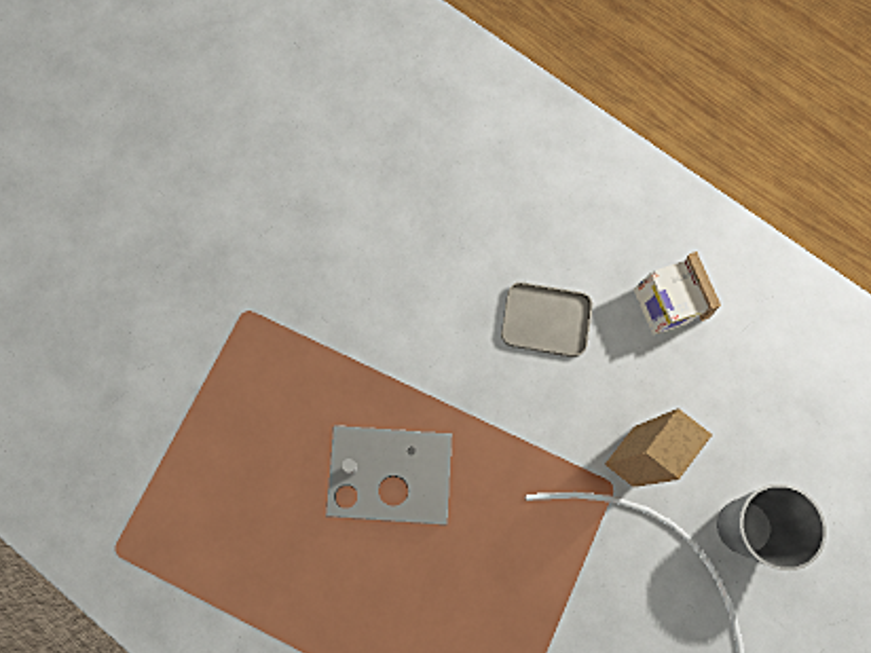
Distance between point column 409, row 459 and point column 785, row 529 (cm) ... 38.9
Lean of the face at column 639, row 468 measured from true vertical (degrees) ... 0
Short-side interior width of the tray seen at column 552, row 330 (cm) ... 7.0
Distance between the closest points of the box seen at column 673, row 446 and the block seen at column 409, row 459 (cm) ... 16.7
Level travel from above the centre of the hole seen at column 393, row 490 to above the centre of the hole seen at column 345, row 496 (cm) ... 4.9
